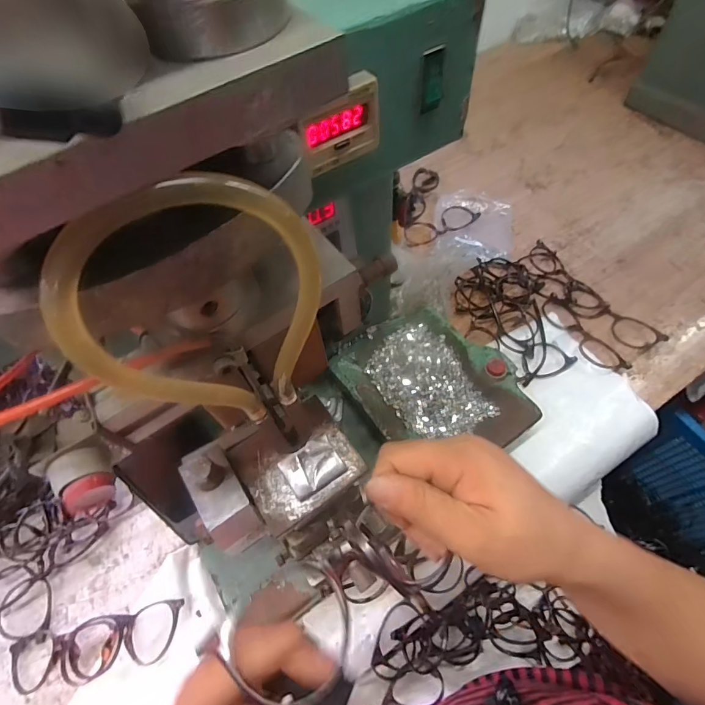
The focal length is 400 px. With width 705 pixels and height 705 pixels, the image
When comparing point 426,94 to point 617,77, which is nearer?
point 426,94

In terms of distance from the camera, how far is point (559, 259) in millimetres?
699

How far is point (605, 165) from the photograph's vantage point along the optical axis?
0.918m

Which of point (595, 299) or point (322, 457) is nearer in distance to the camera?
point (322, 457)

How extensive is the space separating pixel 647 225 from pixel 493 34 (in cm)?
87.8

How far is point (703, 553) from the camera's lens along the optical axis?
1080 millimetres

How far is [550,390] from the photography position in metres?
0.539

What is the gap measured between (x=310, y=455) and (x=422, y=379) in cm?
21.8

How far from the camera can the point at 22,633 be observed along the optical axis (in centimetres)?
41.9

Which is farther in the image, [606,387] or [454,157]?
[454,157]

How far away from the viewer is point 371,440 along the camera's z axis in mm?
453

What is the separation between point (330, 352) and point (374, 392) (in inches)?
2.91

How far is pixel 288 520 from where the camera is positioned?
0.907 ft

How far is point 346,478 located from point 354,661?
8.58 inches

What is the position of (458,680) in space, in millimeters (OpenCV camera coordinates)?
(112, 346, 423)

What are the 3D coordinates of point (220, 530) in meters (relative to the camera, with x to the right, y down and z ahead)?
(-0.088, 0.119, 0.267)

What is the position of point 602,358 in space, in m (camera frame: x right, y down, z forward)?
(0.363, 0.009, 0.580)

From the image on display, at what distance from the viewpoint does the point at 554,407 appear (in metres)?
0.526

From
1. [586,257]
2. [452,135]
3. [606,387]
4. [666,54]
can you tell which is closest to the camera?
[452,135]

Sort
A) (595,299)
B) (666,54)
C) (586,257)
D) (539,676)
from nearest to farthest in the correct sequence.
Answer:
(539,676) → (595,299) → (586,257) → (666,54)

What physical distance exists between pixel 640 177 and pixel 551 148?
0.211 meters

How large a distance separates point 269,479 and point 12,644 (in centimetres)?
38.0

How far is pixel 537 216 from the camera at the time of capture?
0.776 metres
